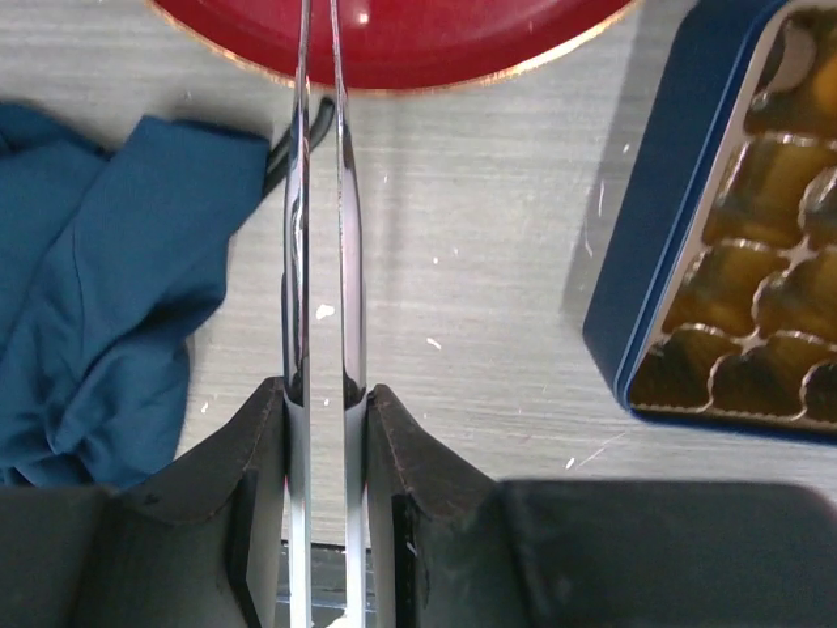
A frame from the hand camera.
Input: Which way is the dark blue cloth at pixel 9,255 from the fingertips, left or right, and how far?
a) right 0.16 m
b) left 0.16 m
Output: b)
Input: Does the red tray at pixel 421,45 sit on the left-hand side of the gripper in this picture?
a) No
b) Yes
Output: a)
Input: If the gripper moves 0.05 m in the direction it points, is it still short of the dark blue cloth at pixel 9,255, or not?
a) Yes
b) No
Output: a)
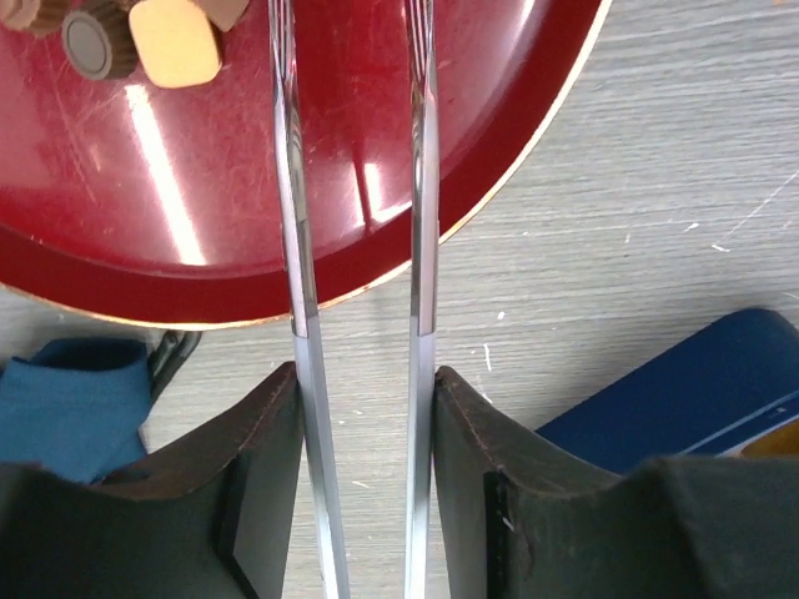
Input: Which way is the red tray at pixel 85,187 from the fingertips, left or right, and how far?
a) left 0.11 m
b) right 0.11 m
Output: a)
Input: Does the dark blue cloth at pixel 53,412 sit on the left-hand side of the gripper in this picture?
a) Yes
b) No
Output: a)
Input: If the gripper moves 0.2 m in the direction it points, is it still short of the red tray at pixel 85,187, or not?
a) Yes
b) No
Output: b)
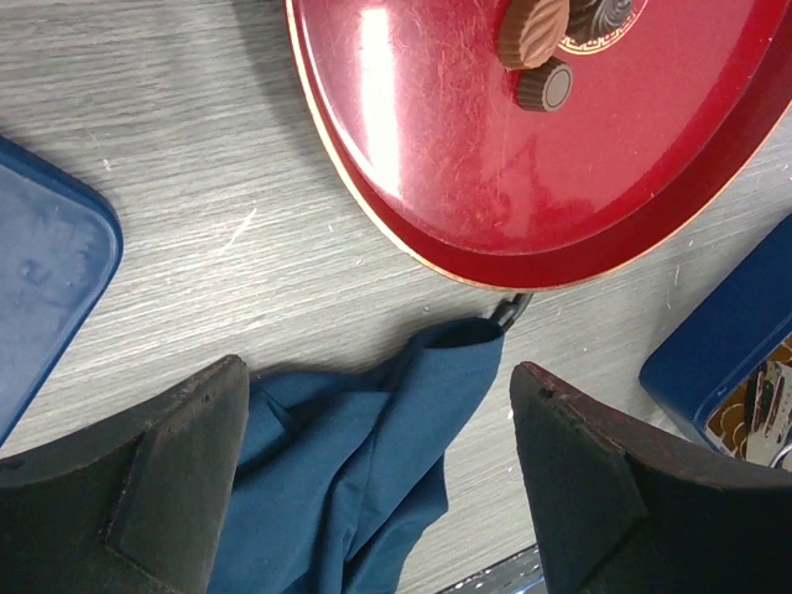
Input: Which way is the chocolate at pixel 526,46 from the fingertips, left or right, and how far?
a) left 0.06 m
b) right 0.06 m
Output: b)
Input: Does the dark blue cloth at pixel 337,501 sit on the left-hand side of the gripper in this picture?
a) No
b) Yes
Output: b)
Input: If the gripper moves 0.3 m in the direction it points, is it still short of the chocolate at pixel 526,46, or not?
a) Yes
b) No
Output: b)
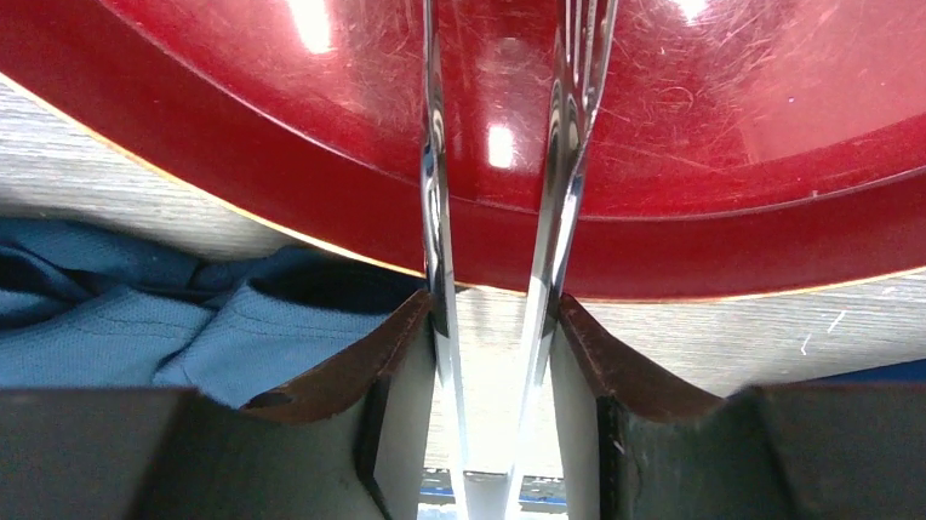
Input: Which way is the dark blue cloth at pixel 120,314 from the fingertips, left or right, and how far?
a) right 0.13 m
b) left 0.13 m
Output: b)
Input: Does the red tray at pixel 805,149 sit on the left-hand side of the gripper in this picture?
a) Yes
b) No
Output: b)
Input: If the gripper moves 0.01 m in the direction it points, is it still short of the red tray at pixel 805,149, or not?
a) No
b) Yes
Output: b)
